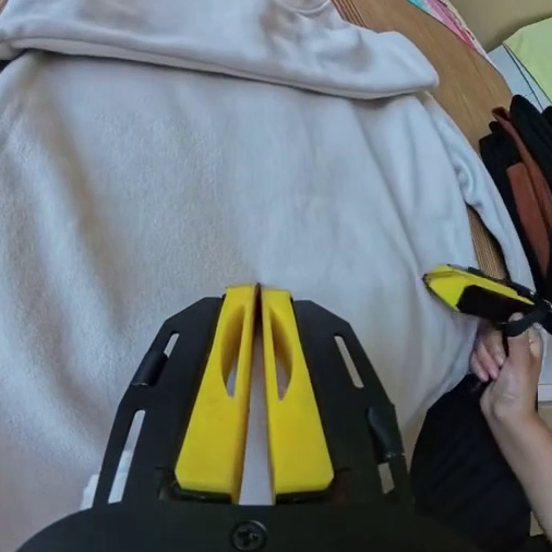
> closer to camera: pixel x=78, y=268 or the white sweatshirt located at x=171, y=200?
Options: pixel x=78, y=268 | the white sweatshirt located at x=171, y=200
pixel x=78, y=268
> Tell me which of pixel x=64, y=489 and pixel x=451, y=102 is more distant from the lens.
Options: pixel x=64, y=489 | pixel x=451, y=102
pixel x=451, y=102
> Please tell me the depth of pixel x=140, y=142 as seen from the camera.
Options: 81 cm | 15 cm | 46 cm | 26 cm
15 cm
